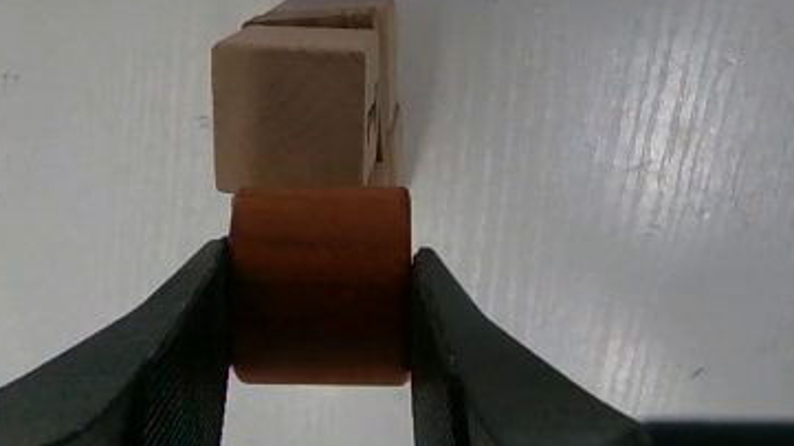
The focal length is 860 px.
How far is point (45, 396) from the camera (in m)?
0.08
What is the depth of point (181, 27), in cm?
23.9
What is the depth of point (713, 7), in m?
0.22
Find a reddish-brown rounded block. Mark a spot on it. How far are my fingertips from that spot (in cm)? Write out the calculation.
Where the fingertips would meet: at (321, 261), depth ≈ 14.9 cm
Reddish-brown rounded block: at (322, 258), depth ≈ 14.1 cm
Ahead = object depth - fingertip depth = 14.1 - 14.9 = -0.8 cm
Right of the fingertips ≈ 0.0 cm
Down from the fingertips ≈ -0.1 cm
Straight-line distance = √(ahead² + right² + down²) = √((-0.8)² + 0.0² + (-0.1)²) = 0.8 cm
